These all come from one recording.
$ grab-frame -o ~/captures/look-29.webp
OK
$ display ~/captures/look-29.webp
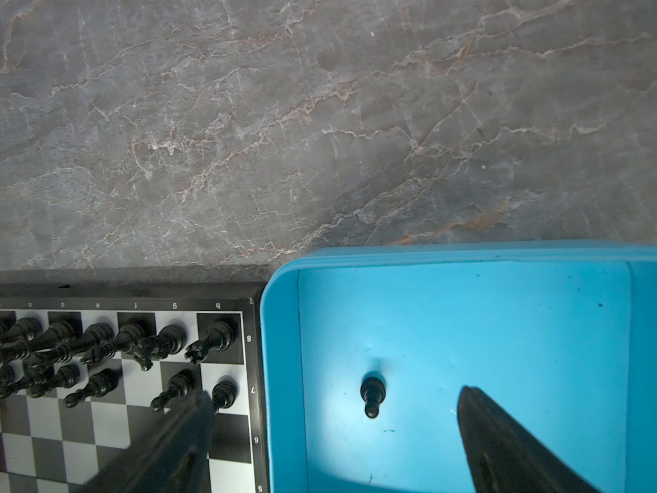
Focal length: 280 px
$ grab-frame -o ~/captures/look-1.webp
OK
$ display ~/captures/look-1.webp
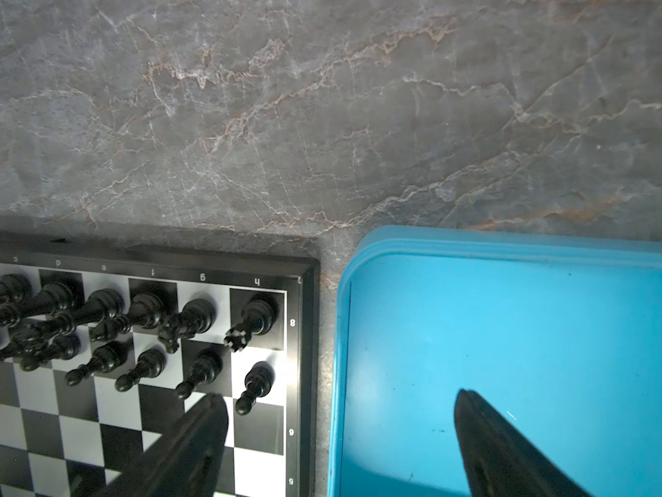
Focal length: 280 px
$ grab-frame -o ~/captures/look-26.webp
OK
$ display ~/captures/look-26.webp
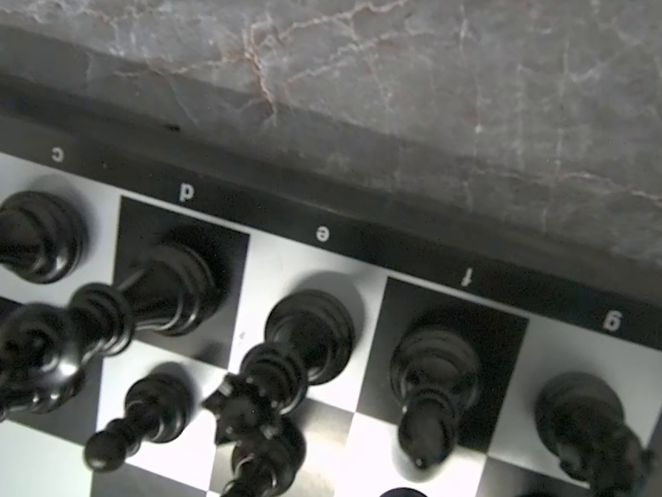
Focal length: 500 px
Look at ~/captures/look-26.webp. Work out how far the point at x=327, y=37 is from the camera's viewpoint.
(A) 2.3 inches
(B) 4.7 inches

B

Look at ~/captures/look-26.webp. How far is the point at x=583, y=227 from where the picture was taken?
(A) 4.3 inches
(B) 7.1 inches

A

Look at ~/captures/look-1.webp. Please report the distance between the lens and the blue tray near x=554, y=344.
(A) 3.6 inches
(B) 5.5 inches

B

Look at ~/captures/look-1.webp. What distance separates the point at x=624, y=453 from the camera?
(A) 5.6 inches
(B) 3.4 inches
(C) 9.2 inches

A

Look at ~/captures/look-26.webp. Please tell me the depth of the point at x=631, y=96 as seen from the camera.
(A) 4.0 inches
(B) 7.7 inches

A

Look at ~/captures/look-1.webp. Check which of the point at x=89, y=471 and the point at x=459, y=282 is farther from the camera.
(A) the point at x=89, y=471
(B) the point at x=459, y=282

A

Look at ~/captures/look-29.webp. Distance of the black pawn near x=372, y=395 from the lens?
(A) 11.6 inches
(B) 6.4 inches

B

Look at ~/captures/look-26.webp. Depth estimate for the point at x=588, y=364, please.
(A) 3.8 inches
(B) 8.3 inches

A

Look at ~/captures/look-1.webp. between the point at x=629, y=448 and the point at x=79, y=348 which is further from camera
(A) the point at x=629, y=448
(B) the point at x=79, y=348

B

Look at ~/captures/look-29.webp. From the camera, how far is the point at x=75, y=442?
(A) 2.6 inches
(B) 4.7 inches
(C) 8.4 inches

C

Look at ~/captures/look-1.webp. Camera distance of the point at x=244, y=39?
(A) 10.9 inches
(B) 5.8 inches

B

